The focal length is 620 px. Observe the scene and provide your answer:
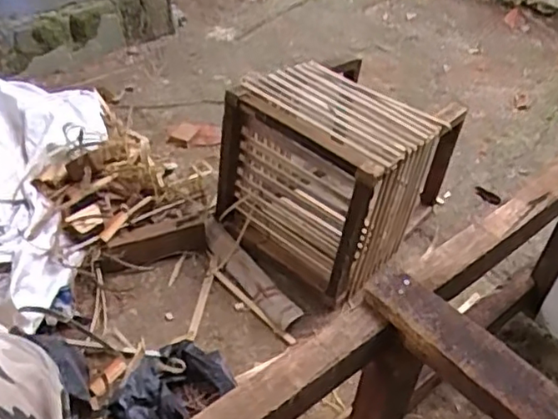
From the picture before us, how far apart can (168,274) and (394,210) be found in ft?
1.409

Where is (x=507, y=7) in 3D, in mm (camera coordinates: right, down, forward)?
(872, -772, 2361)

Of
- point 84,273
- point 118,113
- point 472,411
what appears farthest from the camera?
point 118,113

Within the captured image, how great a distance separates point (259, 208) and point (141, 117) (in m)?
0.495

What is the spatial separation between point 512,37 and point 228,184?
1.456m

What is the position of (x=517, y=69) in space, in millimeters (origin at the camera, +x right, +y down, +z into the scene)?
(764, -448, 1981)

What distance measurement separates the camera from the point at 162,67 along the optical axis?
5.865 feet

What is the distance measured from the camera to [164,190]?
125.3 centimetres

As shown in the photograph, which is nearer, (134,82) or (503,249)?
(503,249)

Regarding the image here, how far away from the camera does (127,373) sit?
950 millimetres

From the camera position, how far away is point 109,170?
1.238 m

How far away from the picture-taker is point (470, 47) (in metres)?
2.096

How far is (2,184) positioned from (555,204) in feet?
3.269

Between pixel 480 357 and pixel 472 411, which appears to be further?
pixel 472 411

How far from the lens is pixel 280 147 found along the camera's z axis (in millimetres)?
1178

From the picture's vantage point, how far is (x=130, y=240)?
3.644 ft

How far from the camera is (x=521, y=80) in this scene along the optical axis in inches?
75.09

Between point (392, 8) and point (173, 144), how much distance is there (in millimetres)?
1246

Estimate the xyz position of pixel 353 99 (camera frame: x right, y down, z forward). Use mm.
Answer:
(138, -204, 1145)

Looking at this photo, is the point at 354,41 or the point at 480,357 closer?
the point at 480,357

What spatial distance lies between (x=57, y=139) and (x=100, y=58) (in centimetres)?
60.6

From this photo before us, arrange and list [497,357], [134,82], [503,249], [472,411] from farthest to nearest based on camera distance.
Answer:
[134,82] > [472,411] > [503,249] > [497,357]

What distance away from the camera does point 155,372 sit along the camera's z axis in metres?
0.929
